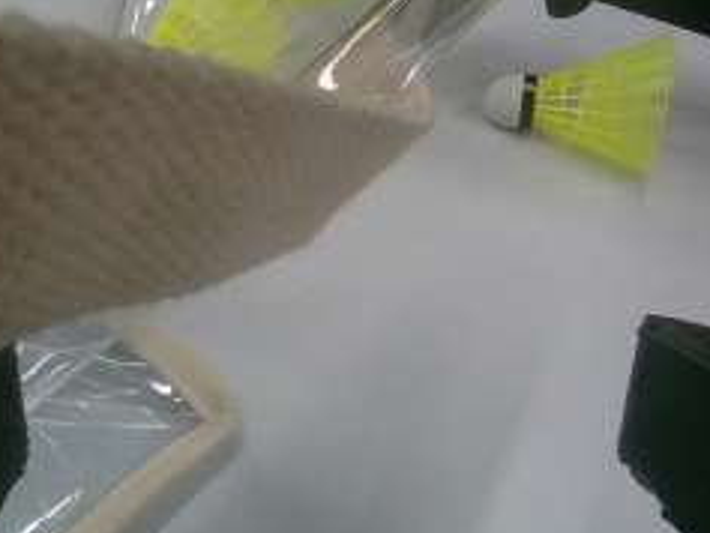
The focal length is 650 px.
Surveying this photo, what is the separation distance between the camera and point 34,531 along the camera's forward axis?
132 millimetres

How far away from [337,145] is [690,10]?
2.093 ft

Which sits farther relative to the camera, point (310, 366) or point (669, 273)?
point (669, 273)

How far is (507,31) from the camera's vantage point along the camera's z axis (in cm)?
47.9

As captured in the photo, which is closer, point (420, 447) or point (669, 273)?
point (420, 447)

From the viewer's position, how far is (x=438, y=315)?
9.00 inches

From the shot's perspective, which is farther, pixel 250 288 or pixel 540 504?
pixel 250 288

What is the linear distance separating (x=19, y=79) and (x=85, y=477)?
0.136m

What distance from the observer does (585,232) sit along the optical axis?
0.295 m

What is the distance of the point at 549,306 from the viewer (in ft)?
0.814

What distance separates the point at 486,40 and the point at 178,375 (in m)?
0.362

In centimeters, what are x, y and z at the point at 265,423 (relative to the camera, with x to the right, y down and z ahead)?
(-2.5, 4.3, 17.5)

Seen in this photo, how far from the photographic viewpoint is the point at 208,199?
0.185 ft

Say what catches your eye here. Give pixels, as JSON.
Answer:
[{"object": "clear bag", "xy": [70, 438]}]

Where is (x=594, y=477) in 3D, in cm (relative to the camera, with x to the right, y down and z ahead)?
(6.7, 6.0, 19.2)

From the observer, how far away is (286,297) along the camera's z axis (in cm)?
21.6

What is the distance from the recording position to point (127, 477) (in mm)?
147

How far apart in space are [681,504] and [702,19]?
24.57 inches
